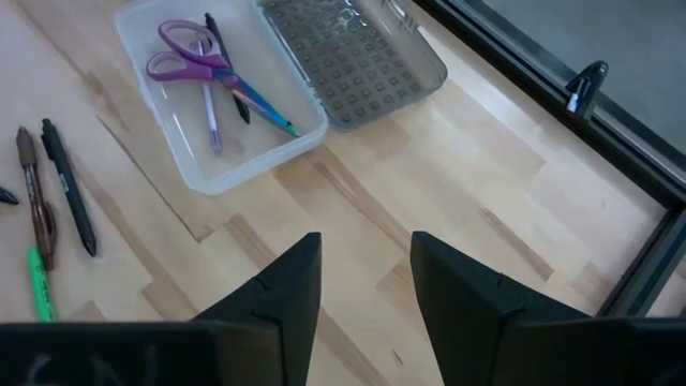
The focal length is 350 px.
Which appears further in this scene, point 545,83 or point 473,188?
point 545,83

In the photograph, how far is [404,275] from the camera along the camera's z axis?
0.996ft

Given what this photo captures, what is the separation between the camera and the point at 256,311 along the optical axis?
0.059 m

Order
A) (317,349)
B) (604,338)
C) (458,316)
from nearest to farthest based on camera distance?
(604,338)
(458,316)
(317,349)

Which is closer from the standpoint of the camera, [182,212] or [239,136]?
[182,212]

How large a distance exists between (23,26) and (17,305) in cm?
28.8

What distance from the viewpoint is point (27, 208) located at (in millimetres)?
296

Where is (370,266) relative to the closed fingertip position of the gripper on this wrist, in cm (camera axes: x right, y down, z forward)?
(1.4, 4.7, 19.5)

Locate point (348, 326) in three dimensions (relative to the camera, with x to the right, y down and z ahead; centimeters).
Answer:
(0.5, 11.0, 28.4)

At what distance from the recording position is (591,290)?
0.313 metres

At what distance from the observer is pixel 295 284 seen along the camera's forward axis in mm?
69

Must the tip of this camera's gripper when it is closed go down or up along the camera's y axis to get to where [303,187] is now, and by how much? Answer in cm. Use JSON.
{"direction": "up", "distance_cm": 2.3}

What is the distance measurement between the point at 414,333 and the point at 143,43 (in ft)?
1.294

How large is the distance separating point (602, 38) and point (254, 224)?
6.403ft

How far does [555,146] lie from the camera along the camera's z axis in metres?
0.365

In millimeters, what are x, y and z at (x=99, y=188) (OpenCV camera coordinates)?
(-217, -3, 308)

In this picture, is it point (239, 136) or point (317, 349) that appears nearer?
point (317, 349)

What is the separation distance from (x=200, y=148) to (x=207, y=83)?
0.240 feet

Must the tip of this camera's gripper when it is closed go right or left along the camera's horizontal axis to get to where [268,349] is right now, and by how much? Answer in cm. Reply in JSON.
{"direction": "left", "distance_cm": 2.1}

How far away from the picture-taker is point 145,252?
0.293 metres

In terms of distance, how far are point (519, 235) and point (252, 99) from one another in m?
0.285

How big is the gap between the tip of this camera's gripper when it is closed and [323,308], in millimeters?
197

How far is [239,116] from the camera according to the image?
345 mm

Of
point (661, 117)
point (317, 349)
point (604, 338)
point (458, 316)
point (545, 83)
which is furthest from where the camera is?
point (661, 117)

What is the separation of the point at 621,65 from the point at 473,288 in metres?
1.990

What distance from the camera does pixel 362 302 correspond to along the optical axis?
0.959ft

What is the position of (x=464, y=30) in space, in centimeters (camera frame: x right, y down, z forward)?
(14.1, -18.5, 39.8)
